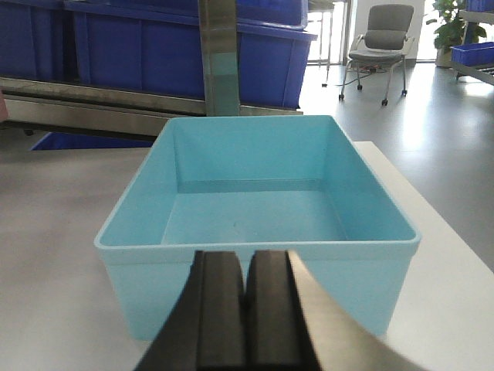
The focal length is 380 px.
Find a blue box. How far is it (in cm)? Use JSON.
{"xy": [242, 185], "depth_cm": 58.1}
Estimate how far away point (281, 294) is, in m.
0.09
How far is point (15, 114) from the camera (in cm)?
72.9
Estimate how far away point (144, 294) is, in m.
0.30
